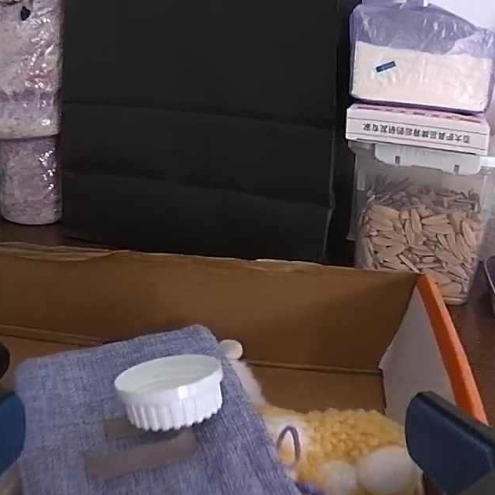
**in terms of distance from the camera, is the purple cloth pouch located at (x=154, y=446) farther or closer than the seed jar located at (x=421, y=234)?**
Closer.

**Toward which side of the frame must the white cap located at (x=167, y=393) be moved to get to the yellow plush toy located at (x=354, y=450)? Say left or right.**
Right.

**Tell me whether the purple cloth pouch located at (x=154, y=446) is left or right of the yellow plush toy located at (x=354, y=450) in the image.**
Left.

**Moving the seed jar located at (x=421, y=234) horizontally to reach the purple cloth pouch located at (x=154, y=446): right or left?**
Left.

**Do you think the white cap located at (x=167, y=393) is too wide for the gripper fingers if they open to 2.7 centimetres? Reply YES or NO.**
YES.

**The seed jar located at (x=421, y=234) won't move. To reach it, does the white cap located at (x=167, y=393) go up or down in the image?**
Up.

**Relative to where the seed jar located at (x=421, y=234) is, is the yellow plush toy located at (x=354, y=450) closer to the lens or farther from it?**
Closer.

